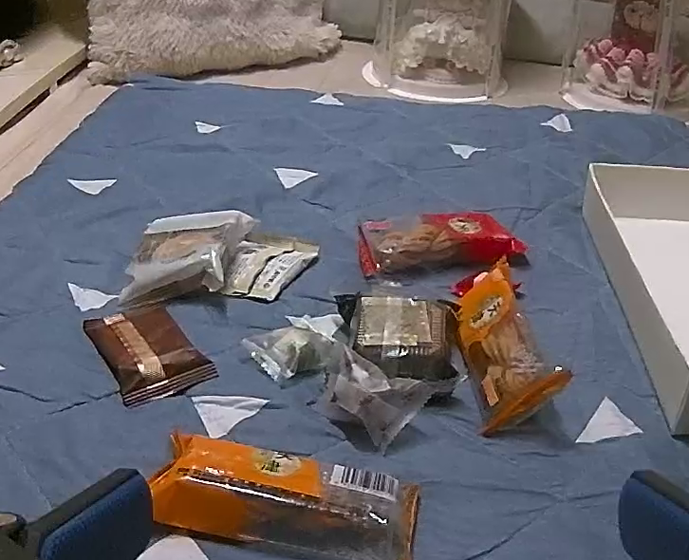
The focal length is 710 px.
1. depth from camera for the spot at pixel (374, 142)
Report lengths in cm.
About 72.2 cm from the camera.
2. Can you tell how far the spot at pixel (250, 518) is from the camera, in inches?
Close to 12.2 in.
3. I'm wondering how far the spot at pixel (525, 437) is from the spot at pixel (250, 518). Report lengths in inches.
6.7 in
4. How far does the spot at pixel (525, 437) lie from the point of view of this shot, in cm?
It's about 39.1 cm away.
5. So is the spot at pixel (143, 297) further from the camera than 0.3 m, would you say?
yes
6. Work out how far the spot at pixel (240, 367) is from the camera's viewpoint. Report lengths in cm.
I'd estimate 41.8 cm.
